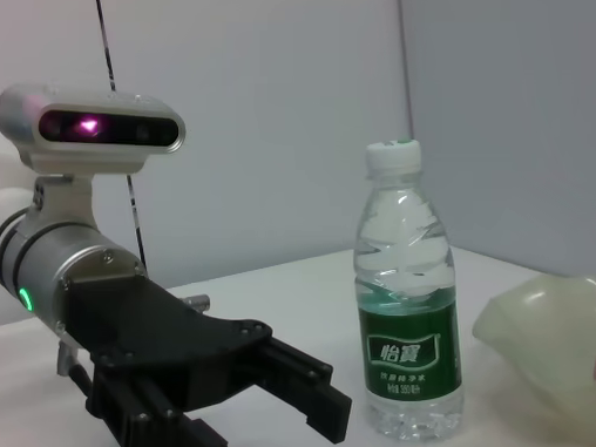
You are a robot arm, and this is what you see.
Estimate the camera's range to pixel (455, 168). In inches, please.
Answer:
32.8
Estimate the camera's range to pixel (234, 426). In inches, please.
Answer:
18.6
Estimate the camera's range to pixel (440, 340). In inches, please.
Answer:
16.3
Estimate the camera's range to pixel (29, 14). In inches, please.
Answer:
29.4
